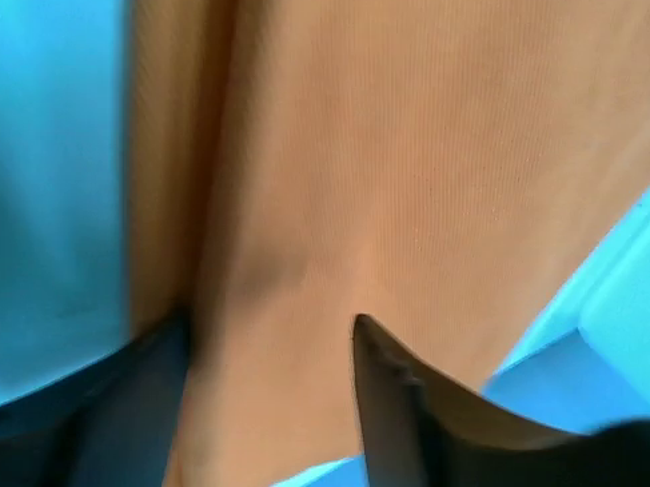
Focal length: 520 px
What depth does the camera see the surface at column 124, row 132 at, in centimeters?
It's 9.6 centimeters away.
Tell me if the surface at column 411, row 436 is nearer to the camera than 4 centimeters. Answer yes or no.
No
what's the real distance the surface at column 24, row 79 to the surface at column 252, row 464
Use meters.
Approximately 0.200 meters.
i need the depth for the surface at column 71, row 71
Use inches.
It's 3.3 inches away.
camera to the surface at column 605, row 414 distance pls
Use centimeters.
It's roughly 46.9 centimeters from the lens.
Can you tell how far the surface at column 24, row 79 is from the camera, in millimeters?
Roughly 80 millimeters from the viewpoint.
